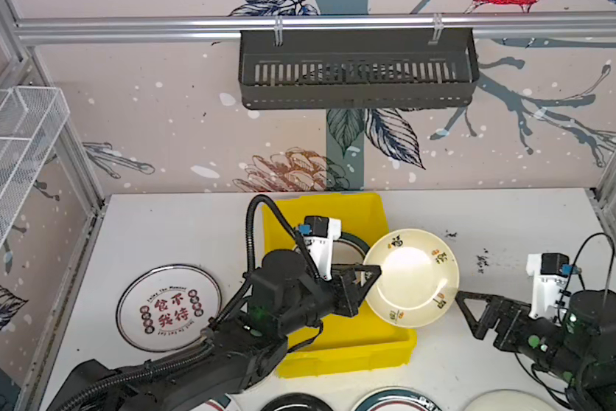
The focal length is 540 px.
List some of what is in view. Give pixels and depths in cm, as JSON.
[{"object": "black hanging wire basket", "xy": [303, 68], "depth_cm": 97.6}]
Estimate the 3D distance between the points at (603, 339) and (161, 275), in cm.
80.4
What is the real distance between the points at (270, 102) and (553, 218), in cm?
69.5
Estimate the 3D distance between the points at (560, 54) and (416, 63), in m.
0.30
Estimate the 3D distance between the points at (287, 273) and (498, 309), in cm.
28.5
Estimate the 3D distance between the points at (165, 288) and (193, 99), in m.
0.39
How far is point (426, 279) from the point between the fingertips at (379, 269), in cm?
7.5
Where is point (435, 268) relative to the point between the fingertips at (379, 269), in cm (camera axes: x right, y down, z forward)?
8.9, -0.2, 0.9
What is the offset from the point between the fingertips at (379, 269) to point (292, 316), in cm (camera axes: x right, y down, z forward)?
-12.8, 5.8, -11.0
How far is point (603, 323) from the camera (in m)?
0.59
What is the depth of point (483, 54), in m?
1.04
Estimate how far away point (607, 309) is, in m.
0.62
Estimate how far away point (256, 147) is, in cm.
120.7
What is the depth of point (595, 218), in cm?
121.5
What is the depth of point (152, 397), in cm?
49.0
